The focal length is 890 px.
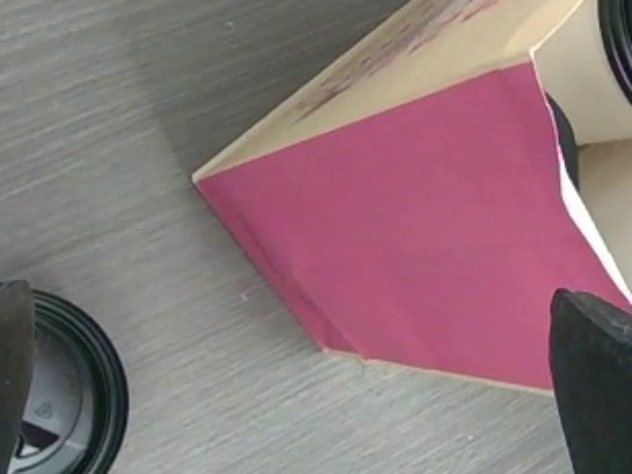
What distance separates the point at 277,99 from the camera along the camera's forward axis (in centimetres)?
44.9

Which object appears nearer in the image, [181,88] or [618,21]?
[618,21]

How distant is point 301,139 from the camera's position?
292mm

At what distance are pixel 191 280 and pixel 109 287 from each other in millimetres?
39

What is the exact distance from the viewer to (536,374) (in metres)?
0.27

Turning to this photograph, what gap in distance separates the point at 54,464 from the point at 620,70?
0.27 m

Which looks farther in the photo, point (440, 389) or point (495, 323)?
point (440, 389)

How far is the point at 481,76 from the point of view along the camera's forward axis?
0.631ft

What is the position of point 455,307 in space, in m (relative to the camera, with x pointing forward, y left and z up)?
(0.285, -0.044, -0.022)

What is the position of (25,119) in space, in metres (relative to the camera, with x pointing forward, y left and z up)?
(0.404, 0.134, 0.055)

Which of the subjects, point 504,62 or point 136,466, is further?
point 136,466

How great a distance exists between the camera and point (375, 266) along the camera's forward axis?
0.32 metres

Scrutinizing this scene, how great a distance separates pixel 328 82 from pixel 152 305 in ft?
0.44

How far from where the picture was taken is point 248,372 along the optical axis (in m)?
0.43

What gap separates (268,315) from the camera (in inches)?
17.26

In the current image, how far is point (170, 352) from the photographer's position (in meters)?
0.42

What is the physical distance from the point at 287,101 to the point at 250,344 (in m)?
0.12

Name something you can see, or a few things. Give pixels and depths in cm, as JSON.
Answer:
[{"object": "bag", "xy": [420, 213], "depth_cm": 26.0}, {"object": "loose black lid", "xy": [52, 407], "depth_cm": 35.6}]
